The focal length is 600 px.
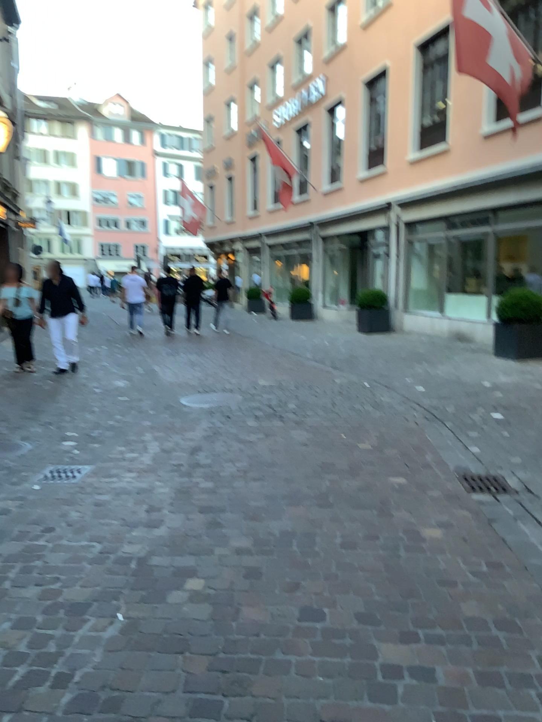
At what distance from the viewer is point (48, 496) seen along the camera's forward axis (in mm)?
3736

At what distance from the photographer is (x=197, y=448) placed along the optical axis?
4.63 meters

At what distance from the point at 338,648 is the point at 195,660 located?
1.67 ft

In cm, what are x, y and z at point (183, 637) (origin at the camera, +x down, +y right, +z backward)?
(105, -32, -221)

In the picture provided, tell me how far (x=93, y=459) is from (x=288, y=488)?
62.3 inches

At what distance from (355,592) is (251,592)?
1.46ft

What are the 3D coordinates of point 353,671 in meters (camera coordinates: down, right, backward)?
(1.05, 0.27, -1.98)

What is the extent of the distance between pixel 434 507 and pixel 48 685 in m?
2.35

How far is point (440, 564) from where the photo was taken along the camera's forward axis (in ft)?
9.26

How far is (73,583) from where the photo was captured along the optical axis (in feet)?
8.58

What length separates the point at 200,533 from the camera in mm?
3131

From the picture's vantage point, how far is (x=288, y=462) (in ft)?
14.1

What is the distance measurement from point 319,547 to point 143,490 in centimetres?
131

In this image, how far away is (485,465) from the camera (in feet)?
14.1

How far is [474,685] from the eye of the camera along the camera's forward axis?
192cm

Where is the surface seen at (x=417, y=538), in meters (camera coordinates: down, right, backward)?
(0.96, 0.76, -3.10)

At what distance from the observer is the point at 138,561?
2.81m
